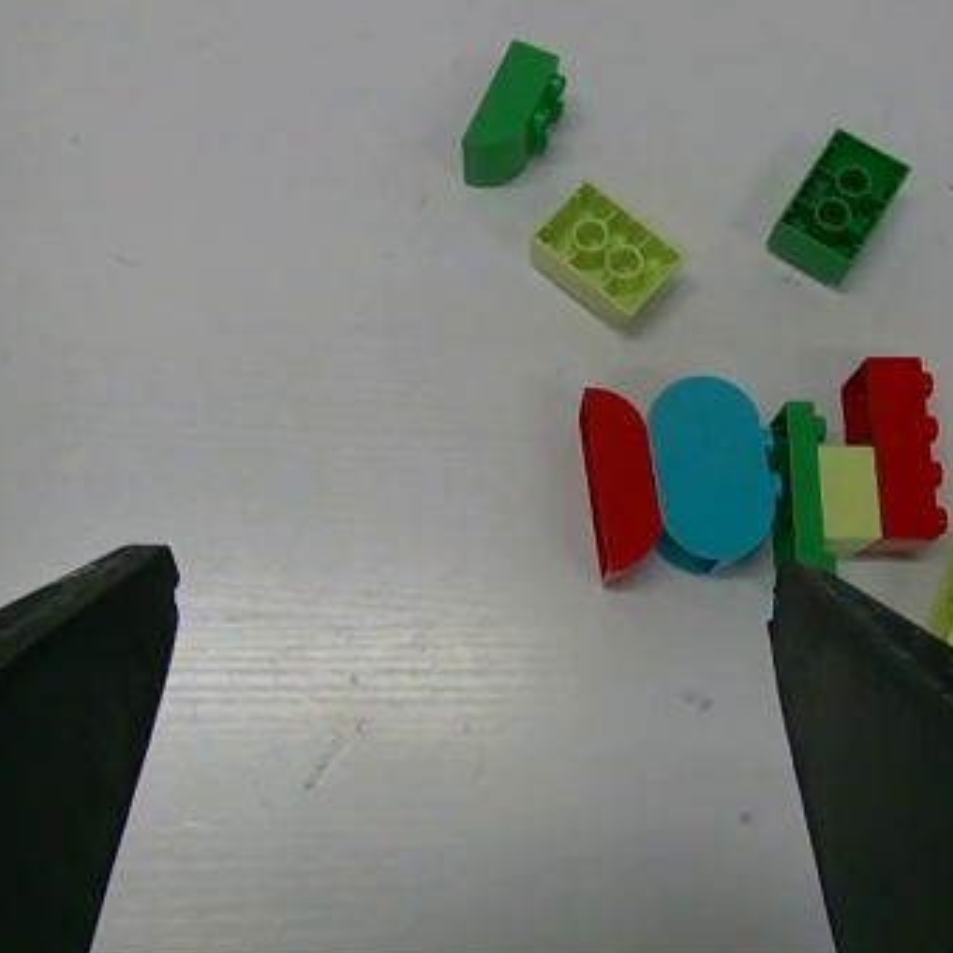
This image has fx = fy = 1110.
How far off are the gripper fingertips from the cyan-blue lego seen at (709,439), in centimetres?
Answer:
It's 23.1 cm.
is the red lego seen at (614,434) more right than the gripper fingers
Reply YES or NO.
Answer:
YES
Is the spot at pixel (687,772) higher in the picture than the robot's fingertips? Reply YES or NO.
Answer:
NO.
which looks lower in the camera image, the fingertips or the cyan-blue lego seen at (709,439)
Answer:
In the camera image, the fingertips appear lower than the cyan-blue lego seen at (709,439).
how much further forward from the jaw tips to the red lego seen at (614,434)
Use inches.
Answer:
About 6.3 in.
